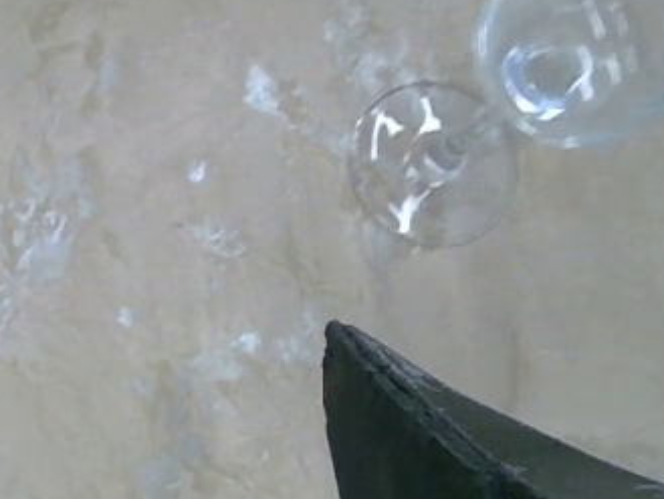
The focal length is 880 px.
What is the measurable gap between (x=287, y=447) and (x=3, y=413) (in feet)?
0.393

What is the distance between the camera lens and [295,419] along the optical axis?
0.377 m

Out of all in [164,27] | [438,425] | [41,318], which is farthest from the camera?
[164,27]

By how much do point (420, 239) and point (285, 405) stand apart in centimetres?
9.3

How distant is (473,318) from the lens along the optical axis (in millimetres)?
399

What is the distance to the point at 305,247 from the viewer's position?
38.9 centimetres

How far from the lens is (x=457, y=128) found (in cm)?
41.1

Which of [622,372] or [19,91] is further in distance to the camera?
[622,372]

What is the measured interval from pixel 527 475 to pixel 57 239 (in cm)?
31.2

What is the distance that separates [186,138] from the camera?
1.265ft

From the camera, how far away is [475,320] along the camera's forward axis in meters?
0.399

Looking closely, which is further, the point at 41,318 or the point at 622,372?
the point at 622,372

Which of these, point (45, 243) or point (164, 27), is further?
point (164, 27)

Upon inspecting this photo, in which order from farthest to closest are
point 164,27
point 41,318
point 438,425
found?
point 164,27
point 41,318
point 438,425

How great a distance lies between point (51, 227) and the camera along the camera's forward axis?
0.367 metres

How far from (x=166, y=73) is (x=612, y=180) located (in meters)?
0.205

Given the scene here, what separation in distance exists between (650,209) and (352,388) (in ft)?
1.064

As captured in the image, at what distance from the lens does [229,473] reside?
36.8cm

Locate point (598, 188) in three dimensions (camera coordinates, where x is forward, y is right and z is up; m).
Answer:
(0.420, 0.115, 0.028)

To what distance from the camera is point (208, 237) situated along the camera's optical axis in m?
0.381

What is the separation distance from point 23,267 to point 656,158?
28.7 cm

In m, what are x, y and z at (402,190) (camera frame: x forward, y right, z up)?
(0.402, 0.029, 0.026)

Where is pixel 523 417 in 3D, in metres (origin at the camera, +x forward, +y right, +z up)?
(0.397, 0.077, -0.070)
